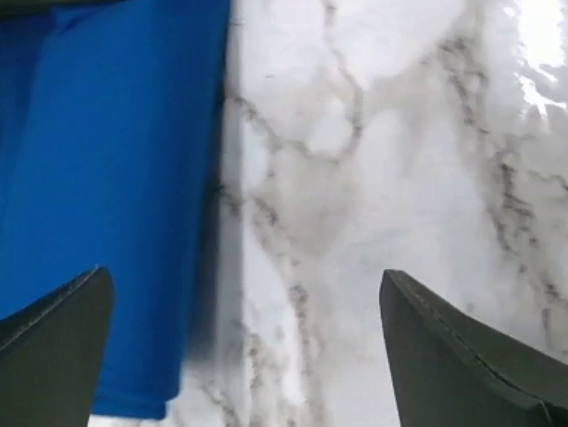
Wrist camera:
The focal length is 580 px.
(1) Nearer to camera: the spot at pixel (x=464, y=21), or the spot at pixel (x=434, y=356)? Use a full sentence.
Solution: Looking at the spot at pixel (x=464, y=21) and the spot at pixel (x=434, y=356), the camera sits closer to the spot at pixel (x=434, y=356).
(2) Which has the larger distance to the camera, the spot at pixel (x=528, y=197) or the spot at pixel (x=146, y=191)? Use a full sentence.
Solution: Of the spot at pixel (x=528, y=197) and the spot at pixel (x=146, y=191), the one farther from the camera is the spot at pixel (x=146, y=191).
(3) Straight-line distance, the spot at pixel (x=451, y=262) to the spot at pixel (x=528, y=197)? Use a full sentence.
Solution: The distance from the spot at pixel (x=451, y=262) to the spot at pixel (x=528, y=197) is 29 mm.
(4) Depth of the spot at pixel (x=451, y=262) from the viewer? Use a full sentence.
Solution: The distance between the lens and the spot at pixel (x=451, y=262) is 174 mm.
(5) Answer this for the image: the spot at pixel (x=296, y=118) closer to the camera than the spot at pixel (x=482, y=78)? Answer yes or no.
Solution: no
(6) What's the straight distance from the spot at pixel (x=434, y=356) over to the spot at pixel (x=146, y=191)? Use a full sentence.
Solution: As the crow flies, the spot at pixel (x=434, y=356) to the spot at pixel (x=146, y=191) is 125 mm.
